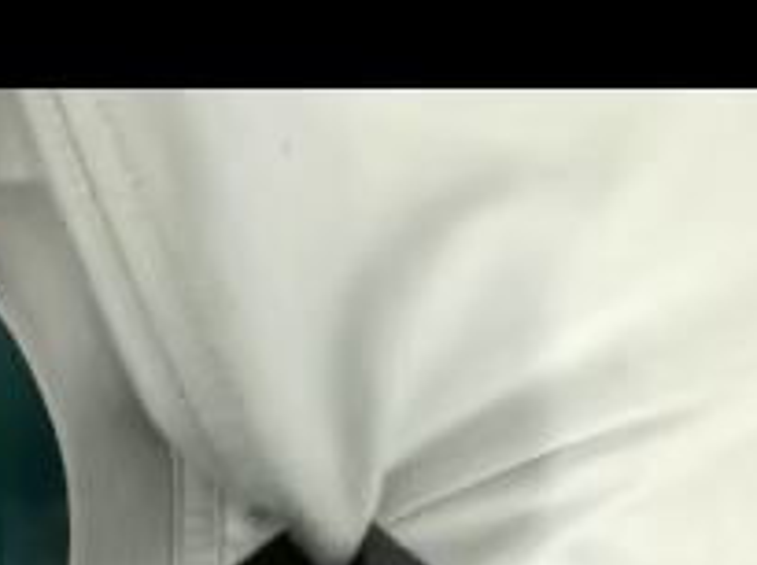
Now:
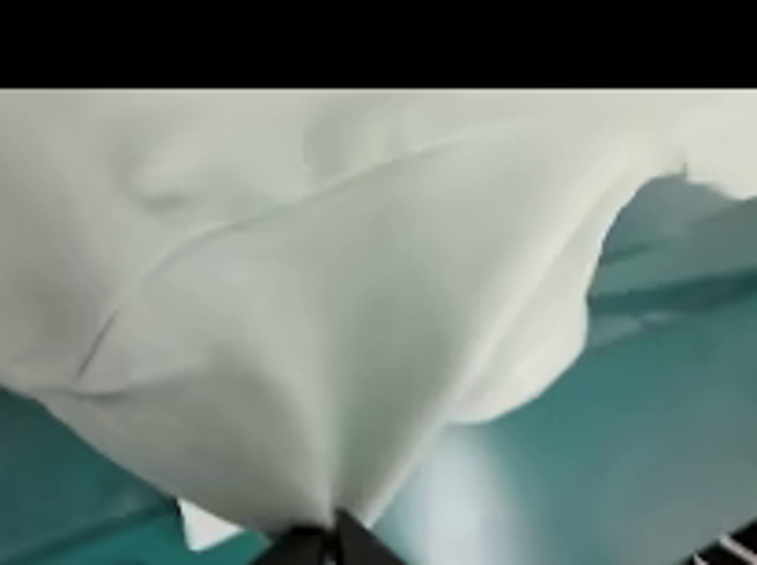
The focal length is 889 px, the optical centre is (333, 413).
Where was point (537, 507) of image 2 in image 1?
out of view
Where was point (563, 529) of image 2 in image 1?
out of view
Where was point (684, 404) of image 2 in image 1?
out of view
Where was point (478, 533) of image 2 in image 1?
out of view
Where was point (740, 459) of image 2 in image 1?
out of view
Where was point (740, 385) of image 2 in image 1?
out of view
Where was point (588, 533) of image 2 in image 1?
out of view
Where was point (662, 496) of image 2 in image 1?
out of view
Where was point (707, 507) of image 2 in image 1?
out of view
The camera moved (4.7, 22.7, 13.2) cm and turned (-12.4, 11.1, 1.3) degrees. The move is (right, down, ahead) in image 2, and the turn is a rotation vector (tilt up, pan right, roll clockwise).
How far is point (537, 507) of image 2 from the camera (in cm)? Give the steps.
In image 1: out of view, so can't triangulate
Estimated depth ~ 40.7 cm
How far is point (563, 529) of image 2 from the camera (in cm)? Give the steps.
In image 1: out of view, so can't triangulate
Estimated depth ~ 42.5 cm
